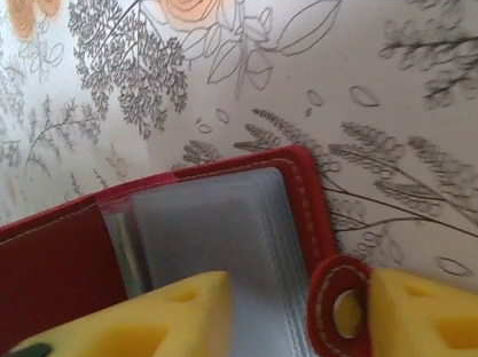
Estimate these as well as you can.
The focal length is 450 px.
Input: Is the closest approach of the TCP's axis to the red card holder at (7,284) within 4 cm? (yes/no)
Output: no
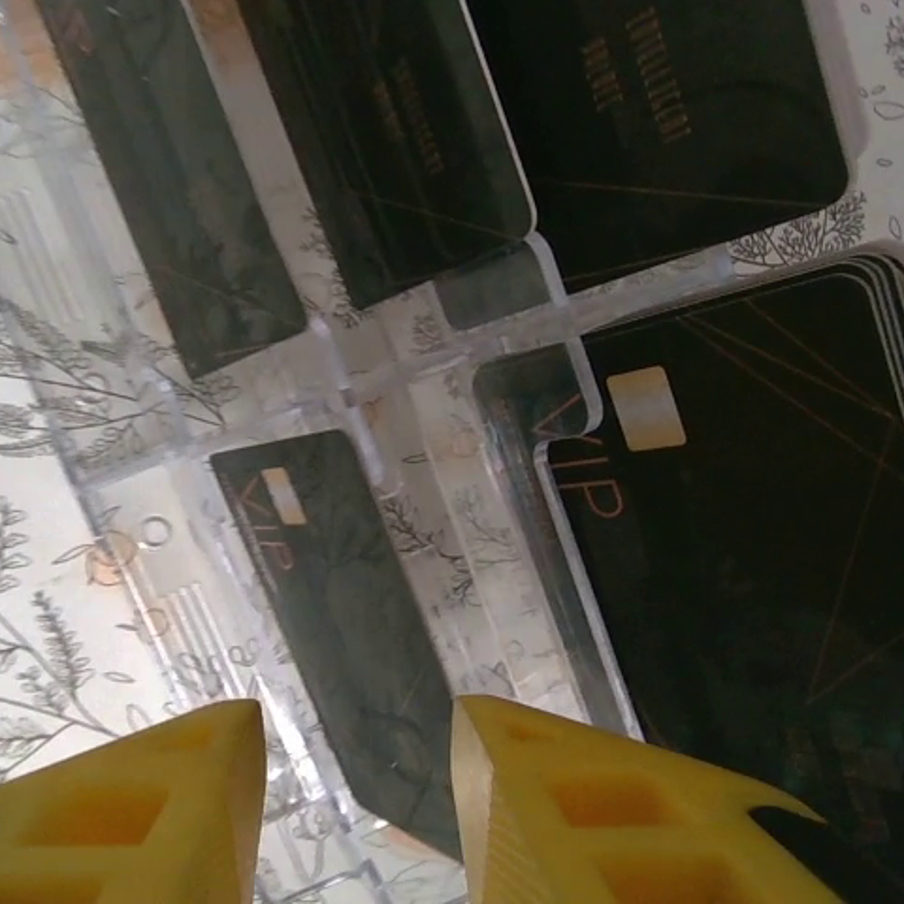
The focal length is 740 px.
Input: Is the closest approach of the TCP's axis to the thin credit card at (129,51) within 4.7 cm? (yes/no)
Output: no
